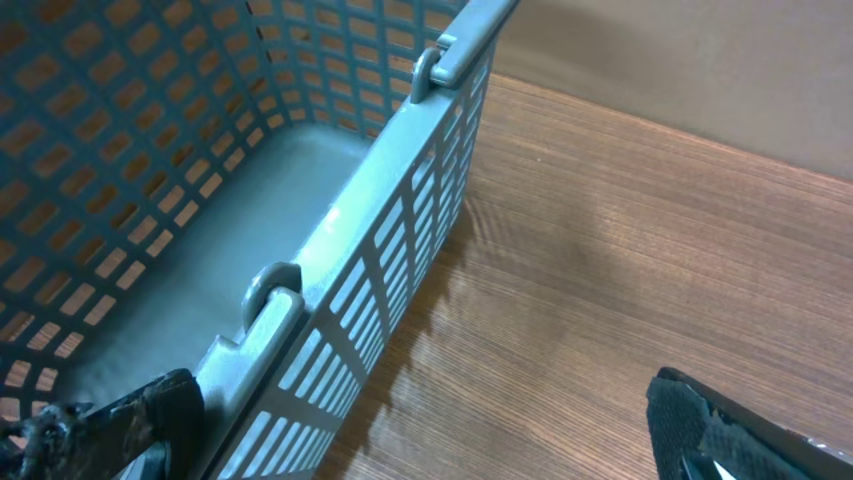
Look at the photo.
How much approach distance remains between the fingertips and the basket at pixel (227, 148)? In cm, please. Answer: about 36.1 cm
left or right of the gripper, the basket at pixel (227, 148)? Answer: left
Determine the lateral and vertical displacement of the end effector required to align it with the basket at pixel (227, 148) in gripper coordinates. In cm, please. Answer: 20.4 cm left, 3.6 cm down
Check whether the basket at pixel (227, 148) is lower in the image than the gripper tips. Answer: no
